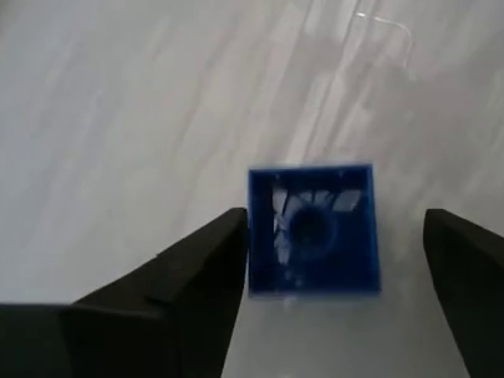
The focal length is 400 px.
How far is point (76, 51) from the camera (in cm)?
15.0
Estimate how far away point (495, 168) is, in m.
0.124
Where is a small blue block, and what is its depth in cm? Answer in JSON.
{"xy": [310, 203], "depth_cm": 11.0}
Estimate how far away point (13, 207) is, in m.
0.139
